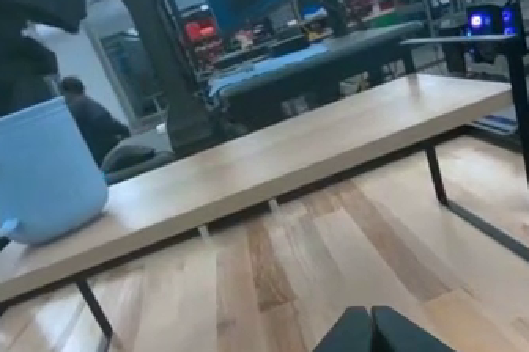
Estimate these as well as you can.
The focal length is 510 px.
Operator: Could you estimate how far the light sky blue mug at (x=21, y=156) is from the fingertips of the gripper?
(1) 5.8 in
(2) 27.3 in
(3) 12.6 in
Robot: (3) 12.6 in
